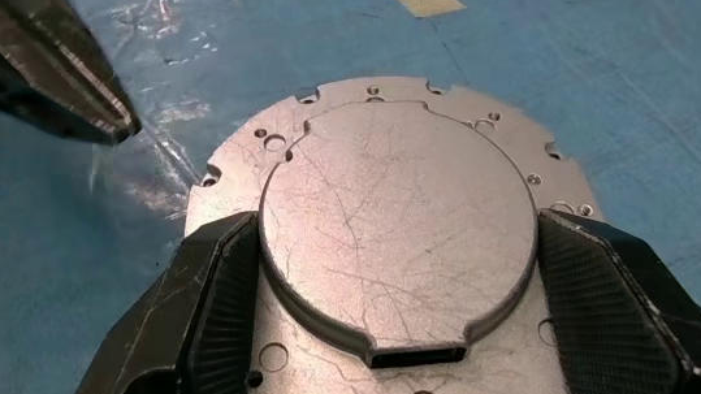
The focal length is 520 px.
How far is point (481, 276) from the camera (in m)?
0.088
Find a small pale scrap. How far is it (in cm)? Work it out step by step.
Position in the image: (424, 4)
Edge pixels: (401, 3), (465, 7)
Span in the image = √((465 - 401)² + (7 - 3)²) = 64 px
Real span ≈ 2.5 cm
Depth = focal length · real span / span in the image = 520 · 2.5 / 64 = 20.3 cm
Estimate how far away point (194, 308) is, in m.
0.067
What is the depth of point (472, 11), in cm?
20.0
